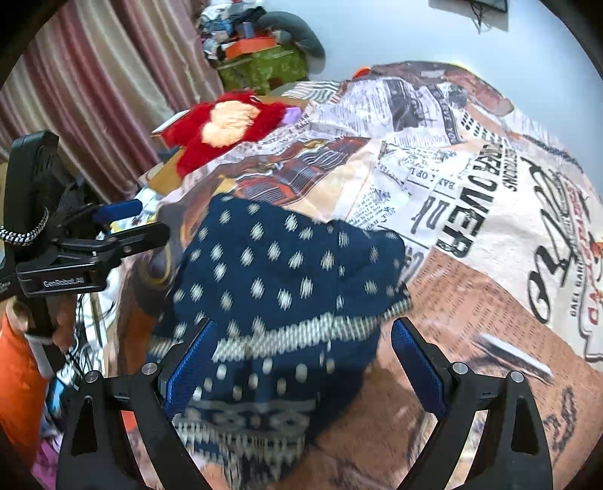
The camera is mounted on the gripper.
The camera is separated from the surface at (443,78) by 36.9 cm.
The surface at (411,220) sits 26.2 cm from the camera.
As the crow flies, the surface at (238,362) to the surface at (316,321) is 6.7 cm.
